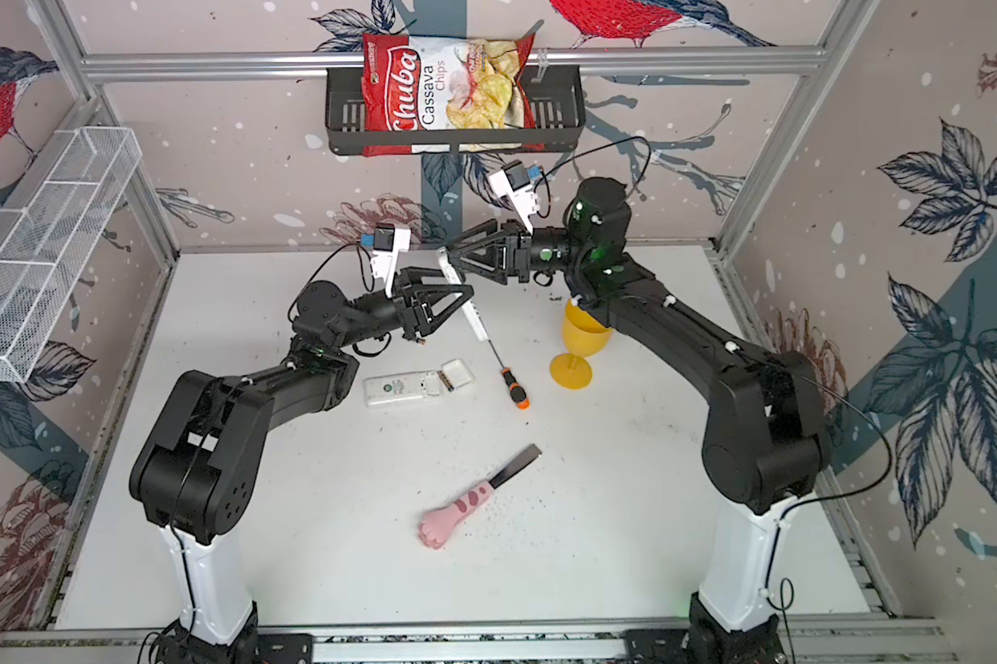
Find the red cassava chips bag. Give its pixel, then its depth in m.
(422, 95), 0.888 m
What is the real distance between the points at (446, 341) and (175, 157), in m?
0.620
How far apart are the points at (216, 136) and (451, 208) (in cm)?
47.7
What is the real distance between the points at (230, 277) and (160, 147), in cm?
28.1
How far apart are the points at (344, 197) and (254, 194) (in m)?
0.182
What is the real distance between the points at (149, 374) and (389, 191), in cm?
56.9
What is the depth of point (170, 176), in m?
1.131
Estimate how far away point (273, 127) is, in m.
1.072
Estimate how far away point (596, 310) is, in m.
0.719
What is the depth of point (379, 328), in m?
0.766
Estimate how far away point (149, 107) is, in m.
1.029
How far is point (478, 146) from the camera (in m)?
0.917
